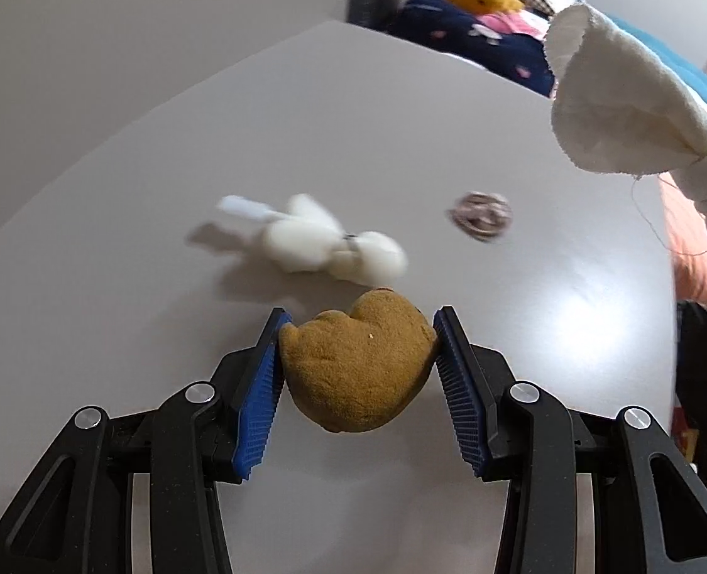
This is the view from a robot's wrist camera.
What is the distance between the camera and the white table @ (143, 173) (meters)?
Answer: 0.261 m.
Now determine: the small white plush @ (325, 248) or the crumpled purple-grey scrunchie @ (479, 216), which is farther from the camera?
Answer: The crumpled purple-grey scrunchie.
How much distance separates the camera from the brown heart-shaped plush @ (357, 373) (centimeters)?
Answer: 9.6 cm.
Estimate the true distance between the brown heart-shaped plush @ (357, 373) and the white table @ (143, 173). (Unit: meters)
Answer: 0.257 m.
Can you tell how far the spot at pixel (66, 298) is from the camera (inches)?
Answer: 7.8 in.
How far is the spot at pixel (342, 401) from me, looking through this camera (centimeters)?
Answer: 9.5 cm.
